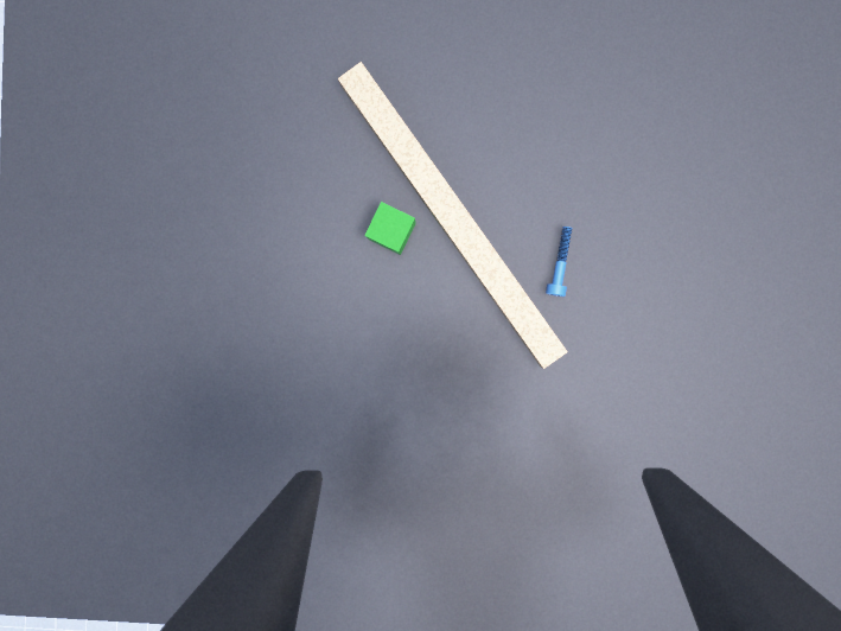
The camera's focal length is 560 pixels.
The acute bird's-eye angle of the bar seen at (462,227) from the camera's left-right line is 55 degrees.
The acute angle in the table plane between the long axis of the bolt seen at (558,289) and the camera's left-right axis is 80 degrees.
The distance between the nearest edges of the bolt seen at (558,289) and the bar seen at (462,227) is 0.9 centimetres.
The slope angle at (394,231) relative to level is 0 degrees.
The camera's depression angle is 89 degrees.
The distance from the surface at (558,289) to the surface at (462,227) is 5.5 centimetres.
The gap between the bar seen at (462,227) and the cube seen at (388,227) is 0.9 centimetres.
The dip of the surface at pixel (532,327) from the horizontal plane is 0 degrees.
